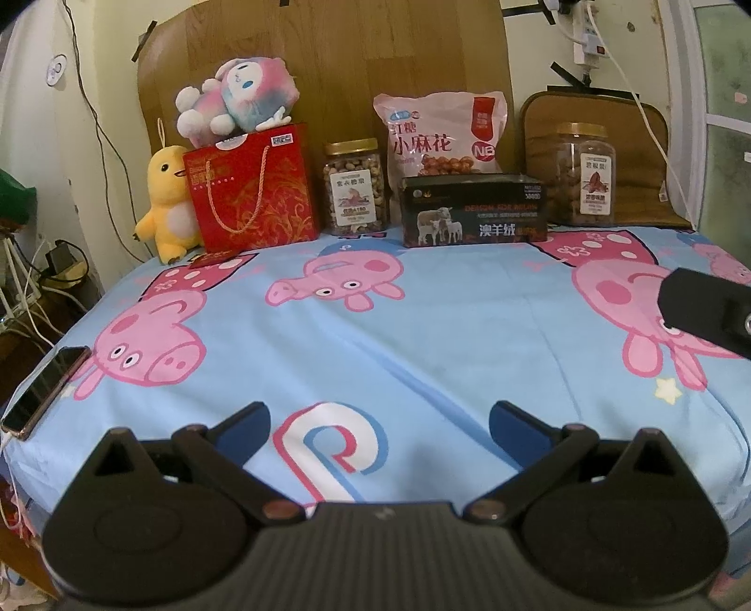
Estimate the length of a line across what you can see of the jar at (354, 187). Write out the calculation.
Real size ~ 9.2 cm
Edges: (326, 191), (384, 184)
Size in pixels = sqrt((384 - 326)**2 + (191 - 184)**2) = 58 px
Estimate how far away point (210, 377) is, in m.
0.269
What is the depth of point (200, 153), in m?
0.462
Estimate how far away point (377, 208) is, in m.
0.539
